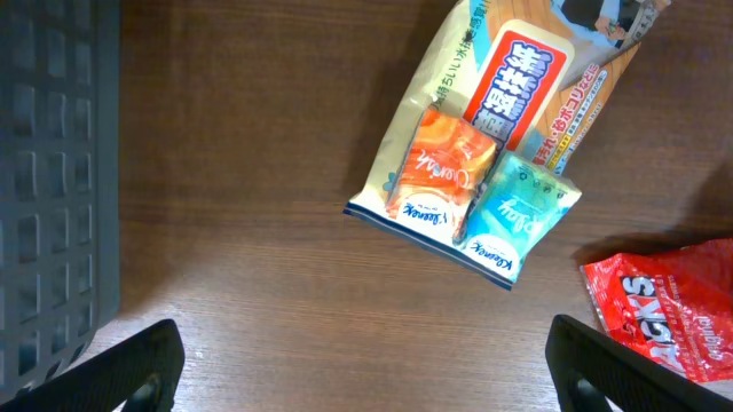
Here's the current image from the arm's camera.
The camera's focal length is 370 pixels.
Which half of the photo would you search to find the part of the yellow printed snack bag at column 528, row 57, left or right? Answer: right
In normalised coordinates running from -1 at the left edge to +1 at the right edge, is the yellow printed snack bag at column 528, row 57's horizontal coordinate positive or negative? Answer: positive
